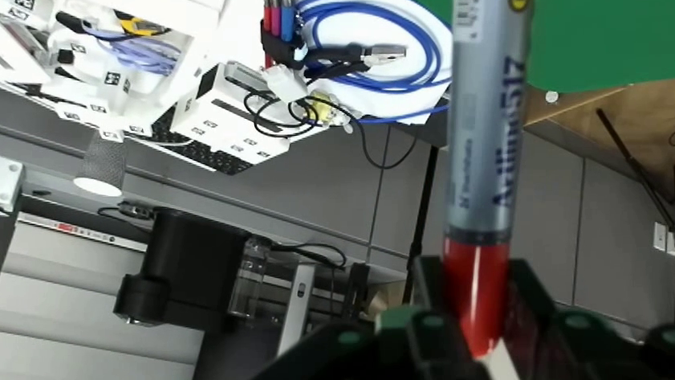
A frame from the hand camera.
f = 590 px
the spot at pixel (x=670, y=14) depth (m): 0.56
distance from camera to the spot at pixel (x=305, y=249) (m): 1.82
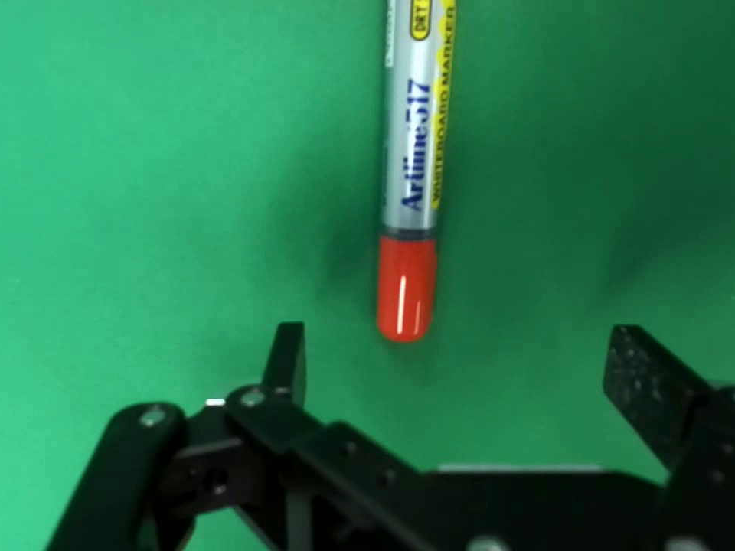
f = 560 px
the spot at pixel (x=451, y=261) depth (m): 0.19
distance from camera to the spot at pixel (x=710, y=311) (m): 0.20
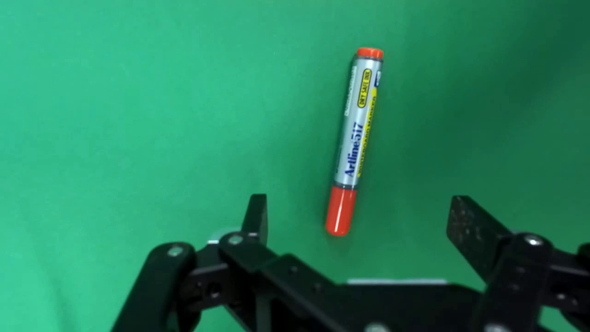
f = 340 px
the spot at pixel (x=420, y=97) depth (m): 0.23
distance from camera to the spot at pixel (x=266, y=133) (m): 0.24
